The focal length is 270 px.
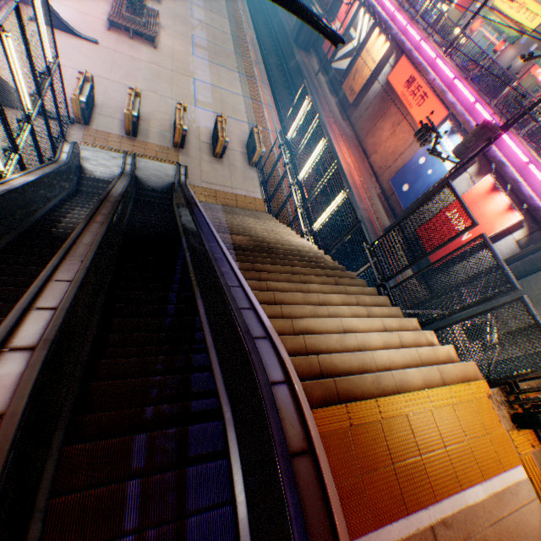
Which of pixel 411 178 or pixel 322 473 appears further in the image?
pixel 411 178

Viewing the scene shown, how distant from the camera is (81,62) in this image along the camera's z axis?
13.7m

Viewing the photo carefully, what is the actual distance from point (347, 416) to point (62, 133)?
13.6m

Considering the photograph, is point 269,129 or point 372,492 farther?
point 269,129

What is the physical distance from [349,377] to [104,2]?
85.3ft

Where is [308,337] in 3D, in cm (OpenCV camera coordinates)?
(60, 104, 419)

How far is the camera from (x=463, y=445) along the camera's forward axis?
375cm

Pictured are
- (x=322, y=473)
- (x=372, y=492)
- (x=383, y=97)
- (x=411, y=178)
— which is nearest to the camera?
(x=322, y=473)

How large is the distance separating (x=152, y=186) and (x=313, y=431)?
469 inches

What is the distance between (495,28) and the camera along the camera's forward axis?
22.6m

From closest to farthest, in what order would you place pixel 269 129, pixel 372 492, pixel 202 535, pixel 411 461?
pixel 202 535, pixel 372 492, pixel 411 461, pixel 269 129

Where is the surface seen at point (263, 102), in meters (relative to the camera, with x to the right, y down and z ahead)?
(-0.51, -11.95, 19.27)

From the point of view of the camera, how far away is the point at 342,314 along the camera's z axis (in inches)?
213

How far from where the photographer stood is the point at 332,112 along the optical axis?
2339 centimetres

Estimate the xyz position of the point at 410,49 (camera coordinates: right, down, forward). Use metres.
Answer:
(9.20, -14.53, 17.78)

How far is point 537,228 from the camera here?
11500 mm

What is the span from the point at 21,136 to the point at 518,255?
16911mm

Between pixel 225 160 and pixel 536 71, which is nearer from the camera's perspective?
pixel 225 160

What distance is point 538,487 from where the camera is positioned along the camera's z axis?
3910mm

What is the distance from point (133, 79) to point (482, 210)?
1912 centimetres

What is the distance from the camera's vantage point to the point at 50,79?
29.3 ft

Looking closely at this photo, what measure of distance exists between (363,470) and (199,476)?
1805 mm

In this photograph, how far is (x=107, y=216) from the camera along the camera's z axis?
5.07 m
